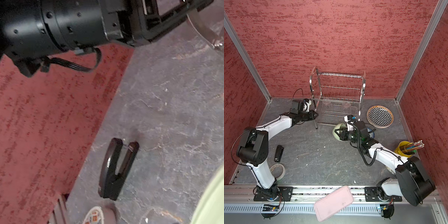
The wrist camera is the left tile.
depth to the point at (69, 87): 73 cm.
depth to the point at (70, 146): 77 cm.
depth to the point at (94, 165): 65 cm.
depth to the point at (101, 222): 50 cm.
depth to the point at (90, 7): 23 cm.
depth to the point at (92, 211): 52 cm.
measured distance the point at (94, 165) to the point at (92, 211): 14 cm.
